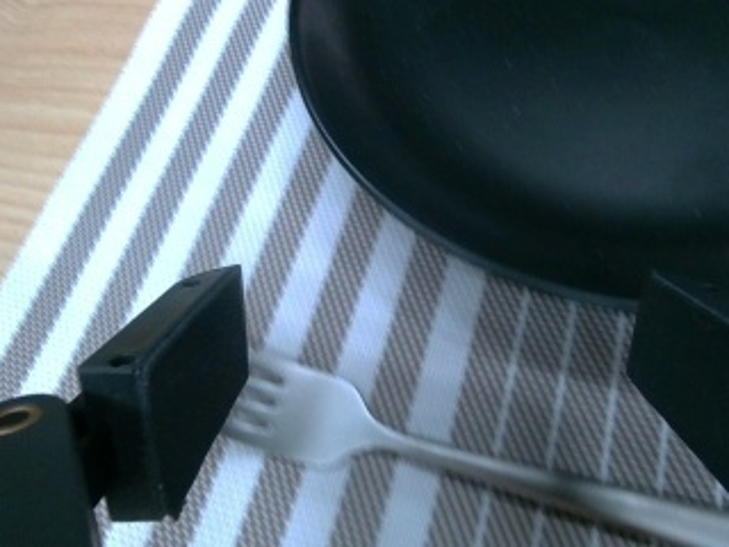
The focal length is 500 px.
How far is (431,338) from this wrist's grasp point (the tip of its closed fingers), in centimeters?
2.7

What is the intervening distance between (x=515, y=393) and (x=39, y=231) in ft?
0.534

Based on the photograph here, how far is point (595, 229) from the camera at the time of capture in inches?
5.22

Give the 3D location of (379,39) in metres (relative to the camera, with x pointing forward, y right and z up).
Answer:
(0.167, 0.005, 0.079)

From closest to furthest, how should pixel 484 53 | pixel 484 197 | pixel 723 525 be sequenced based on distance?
pixel 723 525 < pixel 484 197 < pixel 484 53

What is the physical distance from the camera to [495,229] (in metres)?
0.126

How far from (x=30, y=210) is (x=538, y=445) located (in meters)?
0.181

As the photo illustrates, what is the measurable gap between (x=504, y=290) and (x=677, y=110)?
7.7 centimetres

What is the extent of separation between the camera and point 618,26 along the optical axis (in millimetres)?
157

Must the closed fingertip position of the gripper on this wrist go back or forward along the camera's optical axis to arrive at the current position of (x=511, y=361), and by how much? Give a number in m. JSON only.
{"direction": "forward", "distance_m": 0.018}

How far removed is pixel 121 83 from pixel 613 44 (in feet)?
0.581

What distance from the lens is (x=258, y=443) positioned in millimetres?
131

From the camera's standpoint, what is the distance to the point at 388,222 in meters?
0.151

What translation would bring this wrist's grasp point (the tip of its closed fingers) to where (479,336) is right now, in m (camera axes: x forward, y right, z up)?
(0.022, 0.017, -0.011)

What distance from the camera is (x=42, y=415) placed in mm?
63

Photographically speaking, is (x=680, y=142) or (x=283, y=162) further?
(x=283, y=162)

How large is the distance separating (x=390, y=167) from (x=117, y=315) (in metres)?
0.095

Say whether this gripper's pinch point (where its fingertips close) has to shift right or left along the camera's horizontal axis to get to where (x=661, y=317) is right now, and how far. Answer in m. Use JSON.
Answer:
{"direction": "right", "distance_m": 0.037}

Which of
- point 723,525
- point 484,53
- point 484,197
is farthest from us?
point 484,53

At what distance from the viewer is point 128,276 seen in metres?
0.159

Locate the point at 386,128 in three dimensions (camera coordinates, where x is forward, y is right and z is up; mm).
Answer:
(147, 7, 43)

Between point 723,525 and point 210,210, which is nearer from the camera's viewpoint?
point 723,525

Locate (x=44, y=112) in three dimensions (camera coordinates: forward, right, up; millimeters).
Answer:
(194, -122, 61)

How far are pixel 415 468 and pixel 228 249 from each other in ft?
0.281

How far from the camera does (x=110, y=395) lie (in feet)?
0.213

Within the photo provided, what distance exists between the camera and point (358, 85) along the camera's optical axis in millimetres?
153

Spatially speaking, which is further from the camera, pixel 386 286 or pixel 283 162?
pixel 283 162
